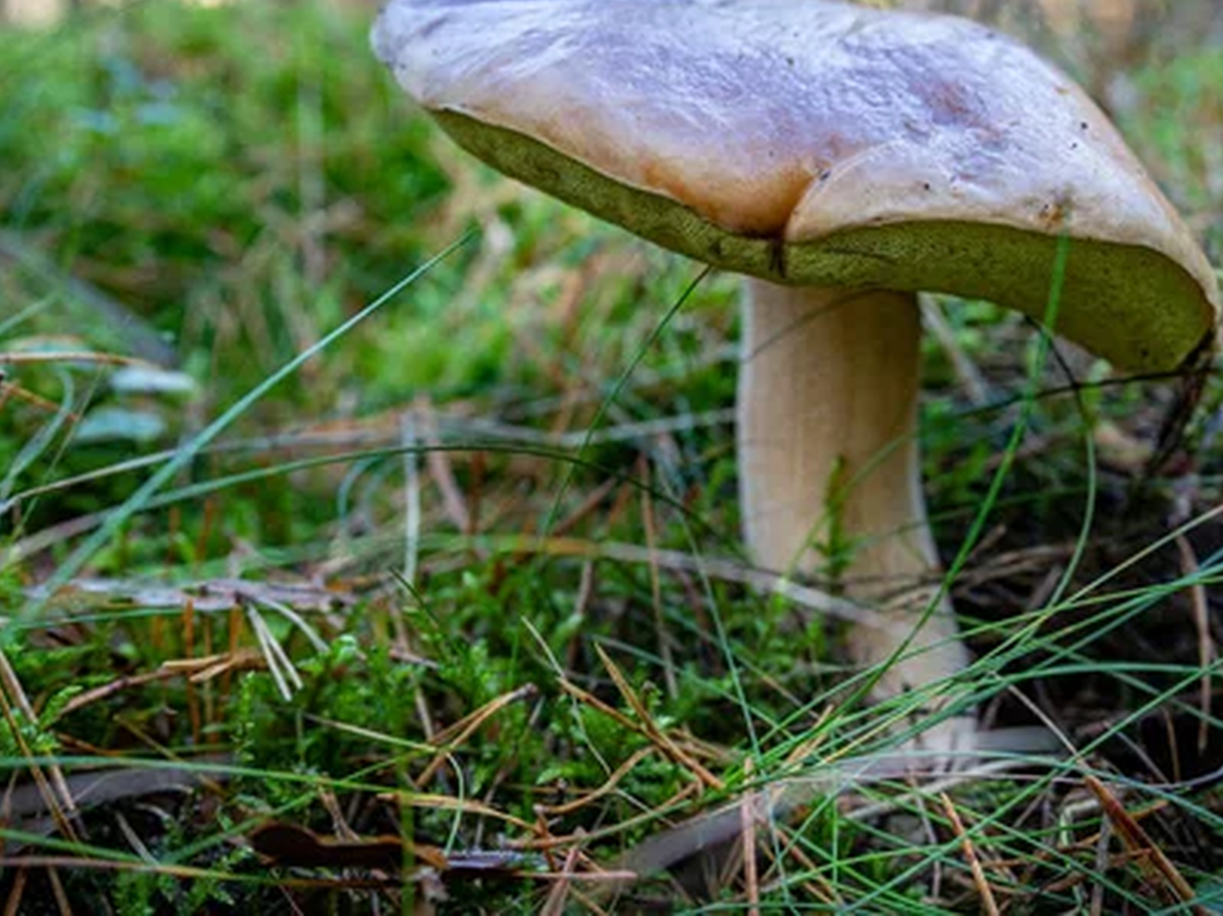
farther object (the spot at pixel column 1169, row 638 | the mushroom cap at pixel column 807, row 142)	spot at pixel column 1169, row 638
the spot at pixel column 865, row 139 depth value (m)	0.187
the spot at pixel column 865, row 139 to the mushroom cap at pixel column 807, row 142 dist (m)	0.008
